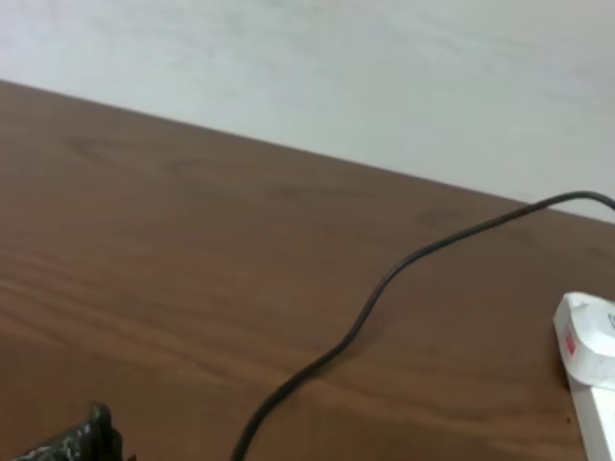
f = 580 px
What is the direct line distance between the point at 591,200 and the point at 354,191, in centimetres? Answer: 25.6 centimetres.
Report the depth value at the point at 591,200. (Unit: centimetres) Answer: 57.6 centimetres.
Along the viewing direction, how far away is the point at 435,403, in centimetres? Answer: 32.4 centimetres.
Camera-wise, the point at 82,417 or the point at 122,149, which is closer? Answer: The point at 82,417.
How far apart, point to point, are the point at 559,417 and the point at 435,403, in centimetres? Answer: 7.7 centimetres.
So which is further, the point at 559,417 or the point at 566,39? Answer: The point at 566,39.
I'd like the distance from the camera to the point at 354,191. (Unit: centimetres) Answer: 55.7 centimetres.
